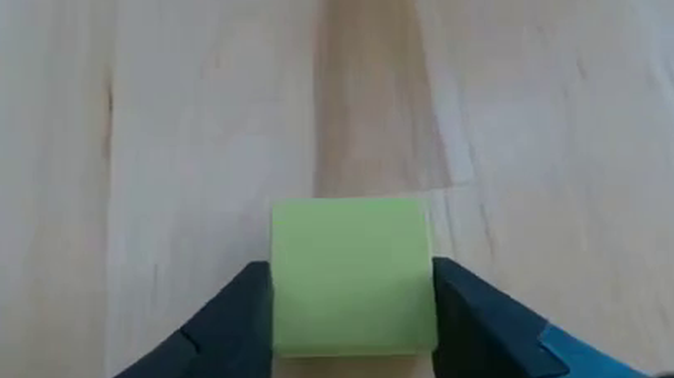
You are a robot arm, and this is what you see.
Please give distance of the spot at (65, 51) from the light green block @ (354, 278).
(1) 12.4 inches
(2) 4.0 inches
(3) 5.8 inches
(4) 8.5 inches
2

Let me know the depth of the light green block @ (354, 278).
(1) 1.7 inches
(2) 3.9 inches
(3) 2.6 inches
2

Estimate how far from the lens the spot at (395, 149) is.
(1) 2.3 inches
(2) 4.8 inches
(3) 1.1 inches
2

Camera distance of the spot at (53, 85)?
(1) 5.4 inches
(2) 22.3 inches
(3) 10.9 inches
1

